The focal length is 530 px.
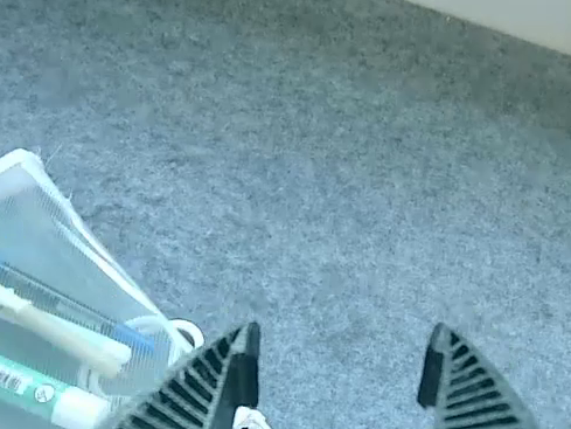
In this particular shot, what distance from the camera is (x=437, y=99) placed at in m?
0.428

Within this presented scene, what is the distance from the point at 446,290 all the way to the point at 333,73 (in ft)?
0.624

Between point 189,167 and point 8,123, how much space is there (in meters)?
0.117

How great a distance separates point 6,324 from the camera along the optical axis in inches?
11.54

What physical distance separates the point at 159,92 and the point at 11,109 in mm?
95

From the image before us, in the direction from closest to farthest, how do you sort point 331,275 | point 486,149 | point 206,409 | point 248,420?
point 206,409, point 248,420, point 331,275, point 486,149

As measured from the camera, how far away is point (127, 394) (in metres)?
0.290

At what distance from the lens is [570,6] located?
18.15 inches

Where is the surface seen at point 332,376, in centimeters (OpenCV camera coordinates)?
(2.8, 9.8, 31.5)

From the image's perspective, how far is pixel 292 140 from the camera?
15.12 inches

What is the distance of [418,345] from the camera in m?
0.332

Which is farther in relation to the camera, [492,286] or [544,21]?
[544,21]

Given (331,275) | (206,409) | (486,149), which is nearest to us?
(206,409)

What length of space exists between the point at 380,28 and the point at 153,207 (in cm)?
25.0

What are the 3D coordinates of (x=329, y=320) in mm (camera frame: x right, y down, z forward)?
(28, 67, 330)

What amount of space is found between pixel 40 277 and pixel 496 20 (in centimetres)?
43.4

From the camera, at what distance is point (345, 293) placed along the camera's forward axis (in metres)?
0.340

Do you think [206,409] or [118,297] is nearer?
[206,409]

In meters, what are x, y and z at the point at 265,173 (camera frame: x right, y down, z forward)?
(-0.014, -0.028, 0.368)

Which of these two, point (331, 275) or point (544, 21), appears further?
point (544, 21)

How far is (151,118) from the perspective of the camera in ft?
1.215

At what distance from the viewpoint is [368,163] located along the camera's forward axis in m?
0.387

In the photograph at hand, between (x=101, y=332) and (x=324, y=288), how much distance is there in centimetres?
13.7
